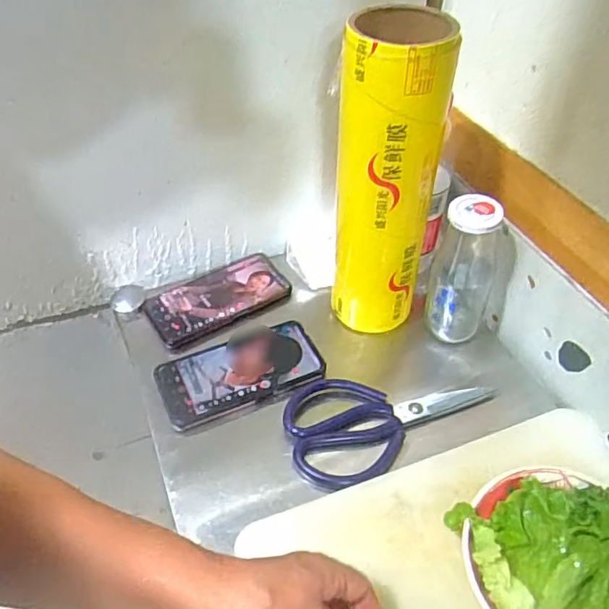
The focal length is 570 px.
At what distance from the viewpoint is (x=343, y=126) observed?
46.8cm

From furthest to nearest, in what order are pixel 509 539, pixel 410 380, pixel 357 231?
pixel 410 380
pixel 357 231
pixel 509 539

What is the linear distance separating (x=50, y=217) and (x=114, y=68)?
170 mm

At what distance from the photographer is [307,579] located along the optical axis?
1.111ft

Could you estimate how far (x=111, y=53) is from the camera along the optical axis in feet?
1.59

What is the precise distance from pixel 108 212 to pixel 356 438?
0.34 meters

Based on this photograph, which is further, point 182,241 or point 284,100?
point 182,241

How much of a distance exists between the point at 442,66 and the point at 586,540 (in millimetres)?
366

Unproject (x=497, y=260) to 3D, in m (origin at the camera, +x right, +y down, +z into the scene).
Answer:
(0.200, -0.045, 0.585)

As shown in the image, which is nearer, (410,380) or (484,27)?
(484,27)

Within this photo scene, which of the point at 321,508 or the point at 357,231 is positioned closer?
the point at 321,508

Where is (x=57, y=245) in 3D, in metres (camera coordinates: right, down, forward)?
(-0.260, -0.062, 0.598)

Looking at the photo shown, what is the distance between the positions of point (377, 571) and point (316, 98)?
458mm

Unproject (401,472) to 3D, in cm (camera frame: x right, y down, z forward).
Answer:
(8.6, 14.8, 49.9)

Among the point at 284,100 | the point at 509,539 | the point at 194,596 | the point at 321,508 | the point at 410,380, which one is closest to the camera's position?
the point at 194,596

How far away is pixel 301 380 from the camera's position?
22.72 inches

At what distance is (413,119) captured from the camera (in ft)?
1.45

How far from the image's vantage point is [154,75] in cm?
51.7

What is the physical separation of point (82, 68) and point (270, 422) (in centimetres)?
36.1

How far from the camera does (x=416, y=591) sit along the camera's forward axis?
0.44 m

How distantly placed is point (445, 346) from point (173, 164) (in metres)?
0.36

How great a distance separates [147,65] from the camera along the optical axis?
0.51 m

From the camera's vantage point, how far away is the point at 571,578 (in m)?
0.40
